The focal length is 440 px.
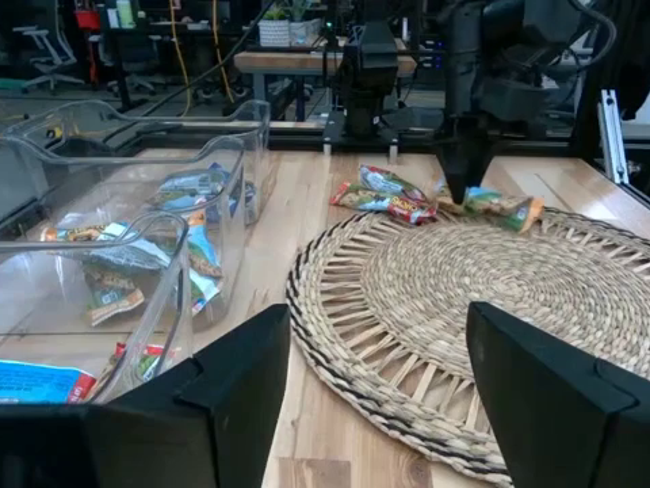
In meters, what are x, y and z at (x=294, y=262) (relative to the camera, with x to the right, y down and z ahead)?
(-0.029, 0.018, 0.425)

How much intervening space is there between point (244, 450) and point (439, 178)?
0.589 m

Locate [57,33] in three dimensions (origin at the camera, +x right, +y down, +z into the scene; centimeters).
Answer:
(-243.5, -192.0, 407.6)

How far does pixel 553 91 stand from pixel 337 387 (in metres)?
0.350

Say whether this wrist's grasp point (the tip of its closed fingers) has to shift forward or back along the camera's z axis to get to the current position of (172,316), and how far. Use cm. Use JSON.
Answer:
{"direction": "forward", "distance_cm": 13.1}

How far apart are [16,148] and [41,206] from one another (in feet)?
0.217

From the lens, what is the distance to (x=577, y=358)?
72 millimetres

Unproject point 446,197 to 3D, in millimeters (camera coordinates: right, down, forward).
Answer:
(150, -58, 536)

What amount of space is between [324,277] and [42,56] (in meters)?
4.944

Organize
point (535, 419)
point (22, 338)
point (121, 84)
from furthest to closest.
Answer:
point (121, 84) > point (22, 338) > point (535, 419)

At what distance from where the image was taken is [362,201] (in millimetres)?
521

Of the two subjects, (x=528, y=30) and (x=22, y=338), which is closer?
(x=22, y=338)

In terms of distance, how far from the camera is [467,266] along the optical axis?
0.409 metres

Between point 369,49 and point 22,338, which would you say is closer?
point 22,338

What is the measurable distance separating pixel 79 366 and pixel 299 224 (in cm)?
25.9

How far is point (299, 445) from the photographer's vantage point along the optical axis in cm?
25.0

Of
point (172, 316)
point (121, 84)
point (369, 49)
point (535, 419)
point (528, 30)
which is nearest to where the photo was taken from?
point (535, 419)

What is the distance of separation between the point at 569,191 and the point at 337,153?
0.346 meters

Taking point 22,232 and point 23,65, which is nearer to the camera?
point 22,232

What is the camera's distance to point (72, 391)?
0.256 meters

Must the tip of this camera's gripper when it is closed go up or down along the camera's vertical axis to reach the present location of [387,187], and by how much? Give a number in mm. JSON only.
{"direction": "up", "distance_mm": 89}

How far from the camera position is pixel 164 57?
405.7 centimetres

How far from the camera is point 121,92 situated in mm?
4031

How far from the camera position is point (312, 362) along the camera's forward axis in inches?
11.95

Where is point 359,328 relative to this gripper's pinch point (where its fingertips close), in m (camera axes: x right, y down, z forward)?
(0.012, 0.044, 0.225)

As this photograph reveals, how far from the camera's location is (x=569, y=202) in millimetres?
541

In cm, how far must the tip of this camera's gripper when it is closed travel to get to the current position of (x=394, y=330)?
23.0
